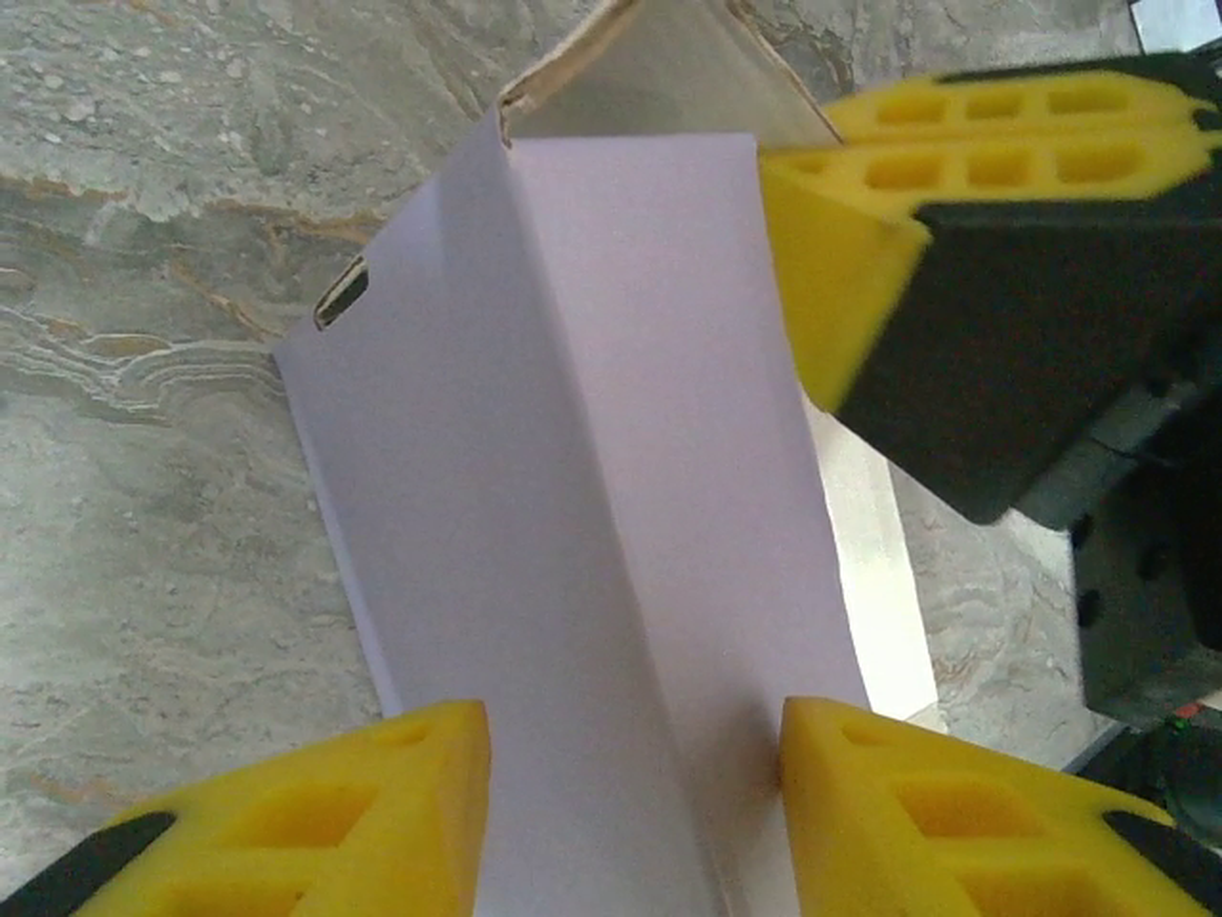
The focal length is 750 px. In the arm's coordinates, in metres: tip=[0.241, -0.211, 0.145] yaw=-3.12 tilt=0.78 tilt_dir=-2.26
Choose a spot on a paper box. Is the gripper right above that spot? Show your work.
Paper box: pixel (587, 520)
Going straight down, the gripper lands at: (630, 741)
Offset right in the image ≈ -0.006 m
Offset up in the image ≈ 0.027 m
Image right, in the arm's axes = (cos(yaw), sin(yaw)) = (cos(-3.12), sin(-3.12)) = (-1.000, -0.022)
Image up, in the arm's axes = (-sin(yaw), cos(yaw)) = (0.022, -1.000)
Move = offset right * image right + offset up * image up = -0.006 * (-1.000, -0.022) + 0.027 * (0.022, -1.000) = (0.007, -0.027) m
Goal = tip + move = (0.241, -0.211) + (0.007, -0.027) = (0.248, -0.238) m
Length of the move = sqrt(0.007^2 + (-0.027)^2) = 0.028 m
Lined up (within 0.02 m)? 0.028 >= 0.02, so no
